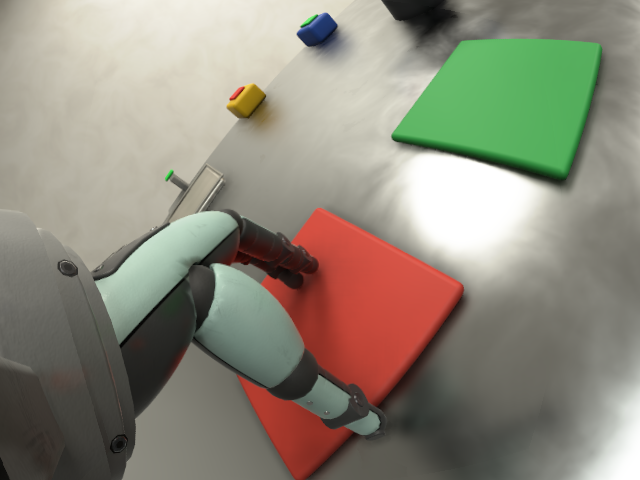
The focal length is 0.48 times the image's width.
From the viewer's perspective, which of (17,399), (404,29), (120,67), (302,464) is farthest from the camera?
(120,67)

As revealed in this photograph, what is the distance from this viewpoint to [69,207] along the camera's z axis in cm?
234.5

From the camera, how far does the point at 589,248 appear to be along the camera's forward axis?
3.83 inches

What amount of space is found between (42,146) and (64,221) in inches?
31.16

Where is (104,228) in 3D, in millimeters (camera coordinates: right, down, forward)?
(-2200, -117, 2620)

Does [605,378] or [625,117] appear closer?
[605,378]

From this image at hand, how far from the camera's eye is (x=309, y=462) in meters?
0.125

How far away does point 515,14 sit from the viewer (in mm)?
196

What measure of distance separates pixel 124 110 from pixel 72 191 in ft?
3.097

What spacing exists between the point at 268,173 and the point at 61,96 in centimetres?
312.1

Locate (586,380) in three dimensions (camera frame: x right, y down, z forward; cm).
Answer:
(9.9, 5.2, 7.6)

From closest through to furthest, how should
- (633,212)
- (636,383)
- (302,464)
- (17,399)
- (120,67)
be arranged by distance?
(17,399) < (636,383) < (633,212) < (302,464) < (120,67)

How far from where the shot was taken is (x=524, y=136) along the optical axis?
13.6 centimetres

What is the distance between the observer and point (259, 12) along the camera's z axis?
261.5 cm

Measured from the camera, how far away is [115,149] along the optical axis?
243.5cm

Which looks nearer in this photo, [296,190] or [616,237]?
[616,237]

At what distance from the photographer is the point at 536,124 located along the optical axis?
133 millimetres

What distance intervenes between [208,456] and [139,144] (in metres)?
3.101

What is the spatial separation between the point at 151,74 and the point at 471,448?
326.8 centimetres

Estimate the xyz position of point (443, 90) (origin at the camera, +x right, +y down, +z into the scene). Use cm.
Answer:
(9.1, -11.1, 19.8)

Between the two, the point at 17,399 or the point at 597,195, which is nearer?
the point at 17,399

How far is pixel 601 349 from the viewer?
0.077 m

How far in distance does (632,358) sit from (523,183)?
10.0 cm
